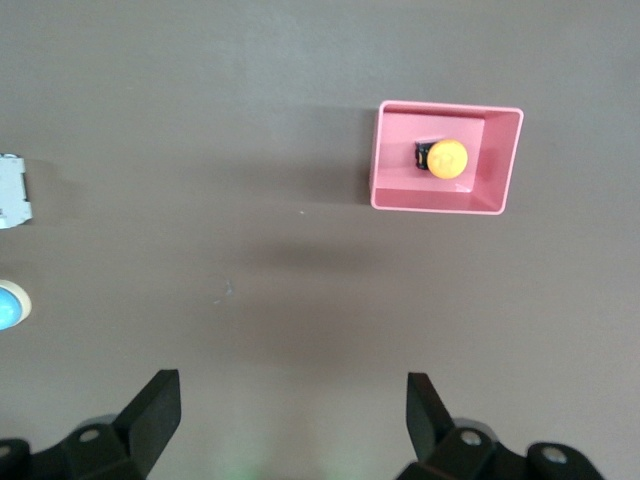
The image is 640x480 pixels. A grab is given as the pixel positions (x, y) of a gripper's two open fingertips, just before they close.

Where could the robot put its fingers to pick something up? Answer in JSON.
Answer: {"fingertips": [[427, 182], [450, 128]]}

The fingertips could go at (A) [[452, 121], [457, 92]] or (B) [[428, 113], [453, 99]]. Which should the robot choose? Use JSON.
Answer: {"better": "A", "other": "finger_hits_object"}

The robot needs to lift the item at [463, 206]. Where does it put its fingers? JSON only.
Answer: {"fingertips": [[420, 217], [427, 187]]}

